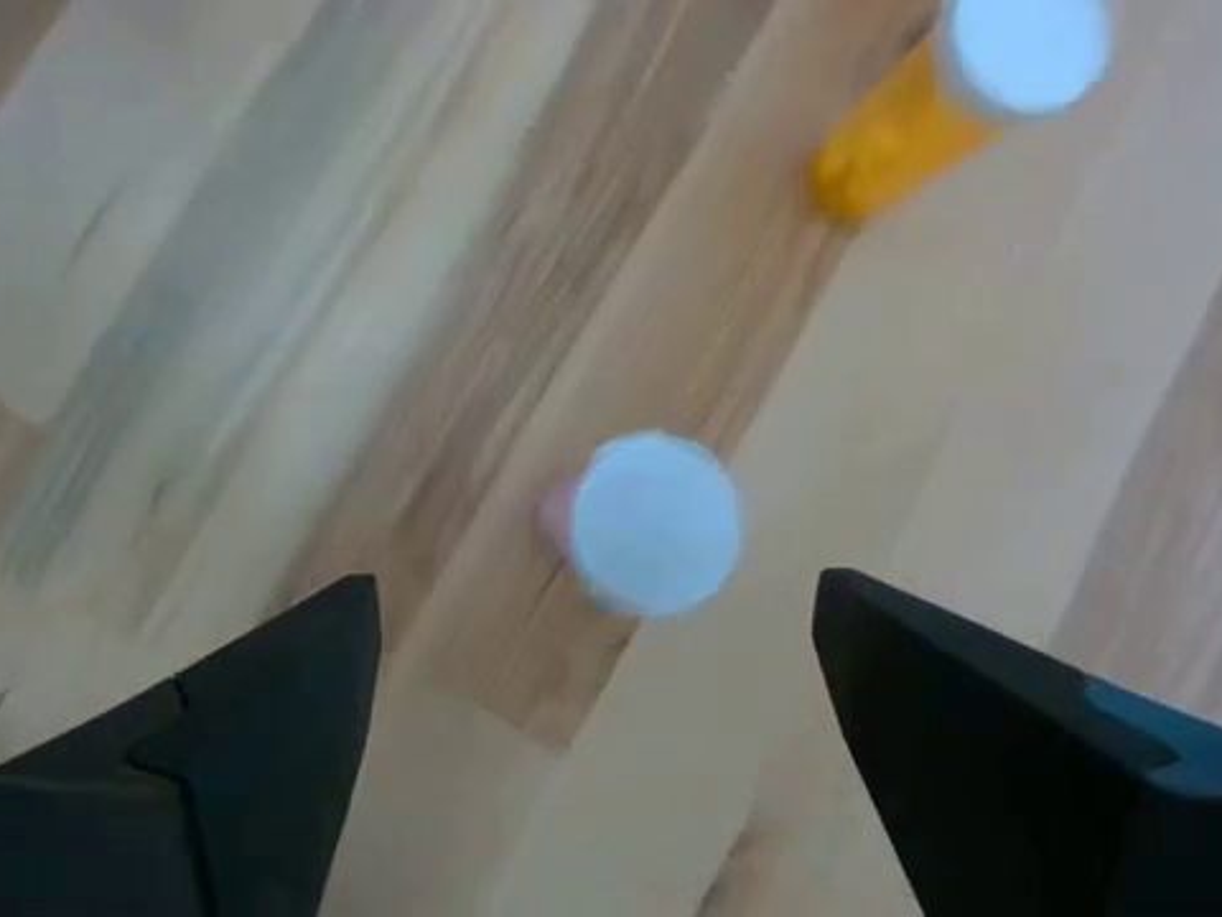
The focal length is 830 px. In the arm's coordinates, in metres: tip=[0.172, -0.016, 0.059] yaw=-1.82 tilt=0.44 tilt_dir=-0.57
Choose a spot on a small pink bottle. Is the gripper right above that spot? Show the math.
Small pink bottle: pixel (647, 520)
Going straight down, the gripper lands at: (519, 574)
Offset right in the image: about 0.010 m
Offset up in the image: about 0.012 m
Image right, in the arm's axes = (cos(yaw), sin(yaw)) = (cos(-1.82), sin(-1.82)) = (-0.247, -0.969)
Image up, in the arm's axes = (-sin(yaw), cos(yaw)) = (0.969, -0.247)
Move = offset right * image right + offset up * image up = 0.010 * (-0.247, -0.969) + 0.012 * (0.969, -0.247) = (0.009, -0.013) m
Goal = tip + move = (0.172, -0.016) + (0.009, -0.013) = (0.181, -0.029) m
Distance to move = sqrt(0.009^2 + (-0.013)^2) = 0.016 m
Lined up (within 0.02 m)? 0.016 < 0.02, so yes
